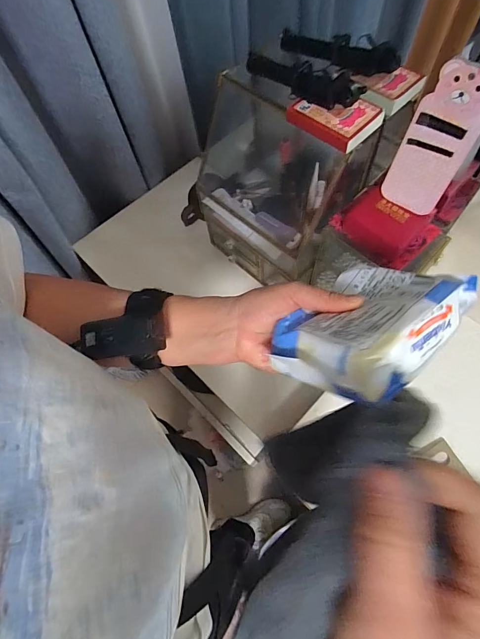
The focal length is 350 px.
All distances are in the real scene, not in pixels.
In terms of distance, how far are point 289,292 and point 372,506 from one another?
18.3cm

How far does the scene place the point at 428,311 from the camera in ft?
0.81

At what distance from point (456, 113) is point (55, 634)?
0.53 metres

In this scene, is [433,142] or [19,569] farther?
[433,142]

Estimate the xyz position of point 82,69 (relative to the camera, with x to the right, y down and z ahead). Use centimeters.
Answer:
(-26.2, -41.8, 57.8)

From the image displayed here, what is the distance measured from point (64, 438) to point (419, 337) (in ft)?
0.80

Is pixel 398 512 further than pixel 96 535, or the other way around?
pixel 96 535

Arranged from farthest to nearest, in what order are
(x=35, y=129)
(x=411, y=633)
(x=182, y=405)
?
(x=182, y=405) > (x=35, y=129) > (x=411, y=633)

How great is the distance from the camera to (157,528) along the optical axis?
25.2 cm

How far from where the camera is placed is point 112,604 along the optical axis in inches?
7.67

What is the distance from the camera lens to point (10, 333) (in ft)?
0.66

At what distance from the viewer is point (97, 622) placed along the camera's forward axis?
18.4cm

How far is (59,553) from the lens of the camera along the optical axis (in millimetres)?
182

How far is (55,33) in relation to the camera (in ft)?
1.73

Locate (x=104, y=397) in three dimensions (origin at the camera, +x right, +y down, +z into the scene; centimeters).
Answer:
(-9.7, 5.6, 25.5)

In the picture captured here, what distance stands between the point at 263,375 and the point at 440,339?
40.3 cm

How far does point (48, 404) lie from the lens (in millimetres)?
204

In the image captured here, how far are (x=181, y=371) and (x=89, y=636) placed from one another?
0.76m

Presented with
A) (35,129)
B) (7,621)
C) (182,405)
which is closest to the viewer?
(7,621)

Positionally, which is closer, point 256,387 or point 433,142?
point 433,142

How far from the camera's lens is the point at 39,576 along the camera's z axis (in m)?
0.17

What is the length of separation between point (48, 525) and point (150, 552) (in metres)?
0.08

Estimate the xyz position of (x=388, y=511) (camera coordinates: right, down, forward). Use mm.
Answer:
(64, 82, 148)
